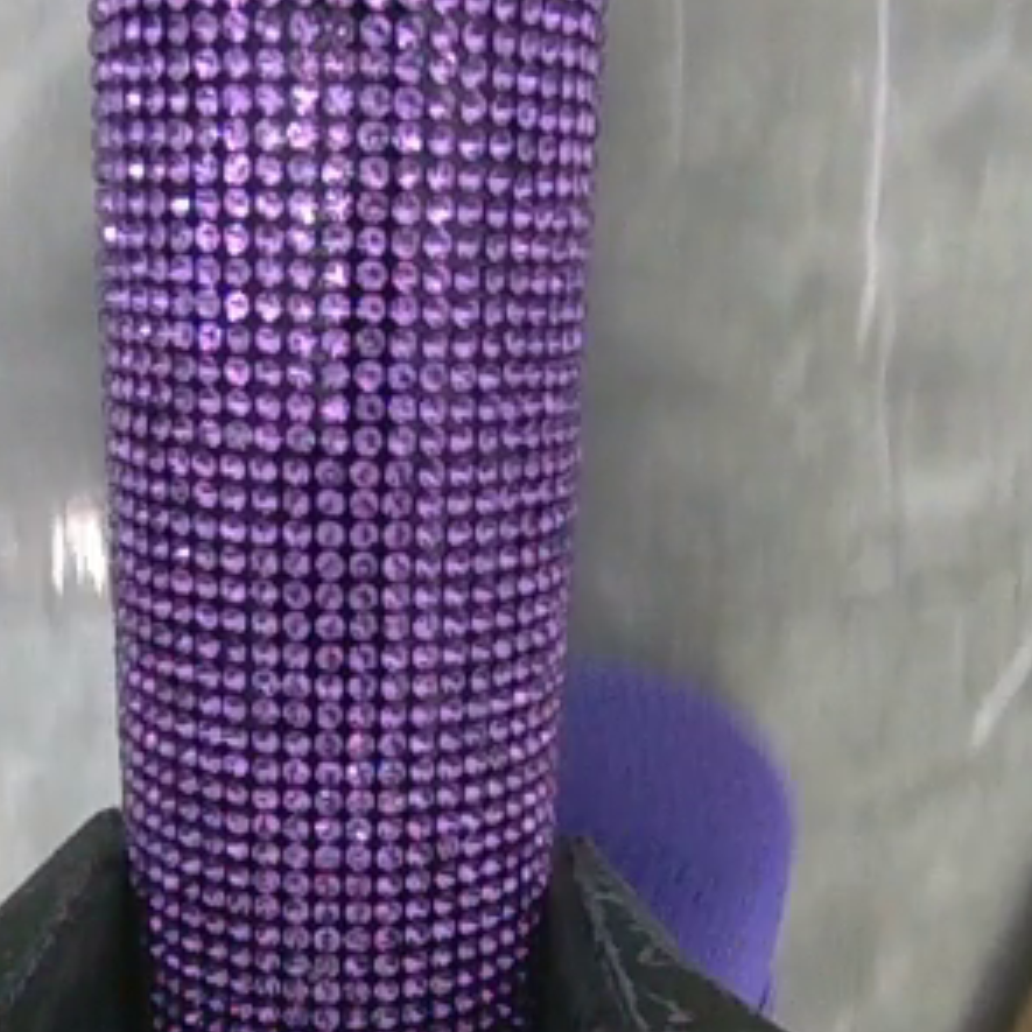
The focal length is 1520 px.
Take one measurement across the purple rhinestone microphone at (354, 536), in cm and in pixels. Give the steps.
Actual span ≈ 3.4 cm
Endpoints: (117, 536), (568, 536)
Span in pixels = 568 − 117 = 451 px
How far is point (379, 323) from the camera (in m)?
0.101
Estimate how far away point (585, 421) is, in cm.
18.1
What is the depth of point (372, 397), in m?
0.103
